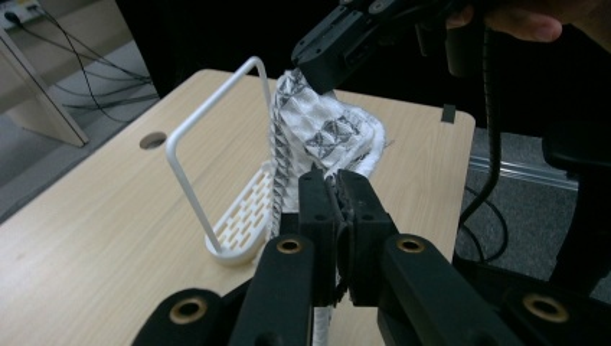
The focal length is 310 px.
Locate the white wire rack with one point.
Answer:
(241,209)

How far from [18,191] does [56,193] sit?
128.1cm

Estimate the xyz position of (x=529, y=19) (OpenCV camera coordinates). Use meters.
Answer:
(0.119, -0.082, 0.165)

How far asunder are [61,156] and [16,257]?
142.8cm

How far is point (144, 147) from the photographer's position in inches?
21.70

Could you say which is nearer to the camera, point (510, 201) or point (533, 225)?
point (533, 225)

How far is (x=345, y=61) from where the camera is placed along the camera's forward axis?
156mm

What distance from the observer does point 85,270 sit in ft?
1.275

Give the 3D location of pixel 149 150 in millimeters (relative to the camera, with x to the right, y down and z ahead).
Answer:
(-273, -39, 543)

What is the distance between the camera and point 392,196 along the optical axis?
425 mm

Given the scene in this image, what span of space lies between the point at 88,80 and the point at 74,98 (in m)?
0.211

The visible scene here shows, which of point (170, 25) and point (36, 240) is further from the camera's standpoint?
point (170, 25)

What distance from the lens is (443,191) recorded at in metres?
0.423

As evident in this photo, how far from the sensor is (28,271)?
0.395 m

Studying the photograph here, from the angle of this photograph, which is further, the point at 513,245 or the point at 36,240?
the point at 513,245

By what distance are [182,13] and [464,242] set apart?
4.814ft

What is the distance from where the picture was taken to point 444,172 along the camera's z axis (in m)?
0.446

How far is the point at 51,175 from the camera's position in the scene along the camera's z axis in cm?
145.8
